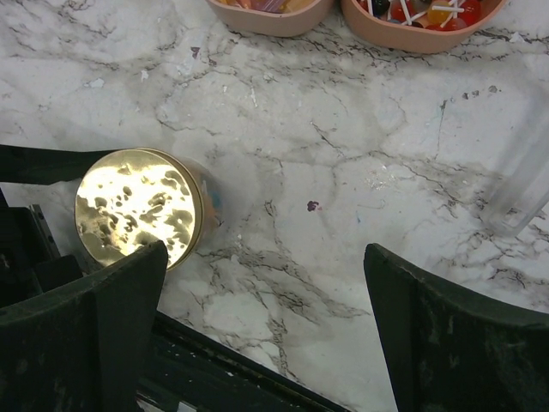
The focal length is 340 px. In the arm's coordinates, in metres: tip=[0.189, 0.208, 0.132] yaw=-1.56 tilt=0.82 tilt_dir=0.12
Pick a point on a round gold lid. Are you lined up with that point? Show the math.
Round gold lid: pixel (138, 199)
Where the gripper would land if it went straight down: (288, 224)
Gap right in the image ≈ -0.089 m
Gap up in the image ≈ 0.023 m
Image right, in the arm's axes = (cos(yaw), sin(yaw)) = (cos(-1.56), sin(-1.56)) = (0.011, -1.000)
Image up, in the arm's axes = (-sin(yaw), cos(yaw)) = (1.000, 0.011)
Move = gap right · image right + gap up · image up = -0.089 · (0.011, -1.000) + 0.023 · (1.000, 0.011) = (0.022, 0.089) m
New position = tip + move = (0.189, 0.208) + (0.022, 0.089) = (0.211, 0.297) m
Length of the move = √(0.022² + 0.089²) = 0.092 m
Lined up (within 0.02 m)? 0.092 ≥ 0.02, so no
